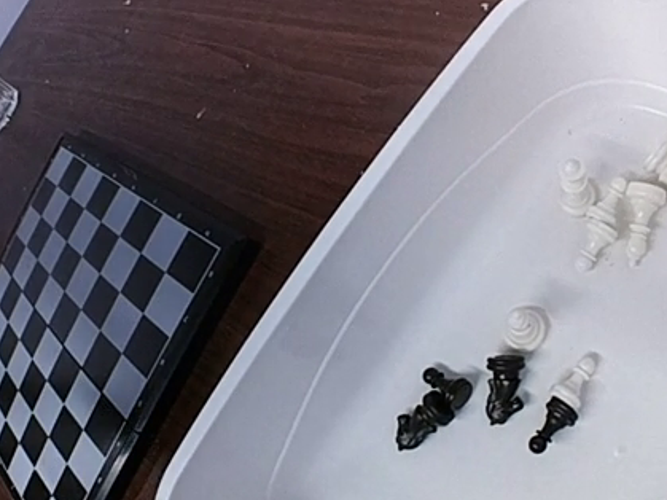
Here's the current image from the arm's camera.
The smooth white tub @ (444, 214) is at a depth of 0.246 meters.
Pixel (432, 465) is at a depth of 0.238 meters.
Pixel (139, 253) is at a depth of 0.356 meters.
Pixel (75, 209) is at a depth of 0.414 meters.
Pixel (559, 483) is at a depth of 0.209 meters.
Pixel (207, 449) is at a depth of 0.214 meters.
